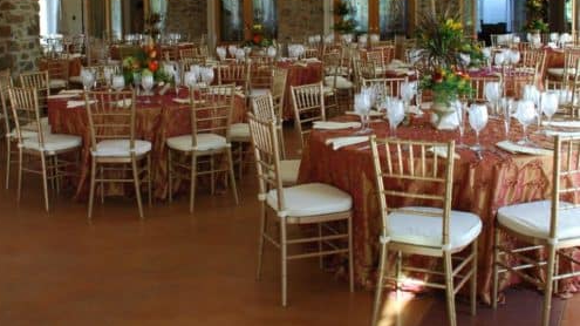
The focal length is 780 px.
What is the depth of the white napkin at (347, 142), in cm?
437.3
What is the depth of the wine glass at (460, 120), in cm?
466.8
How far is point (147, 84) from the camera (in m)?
6.652
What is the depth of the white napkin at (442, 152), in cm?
399.4
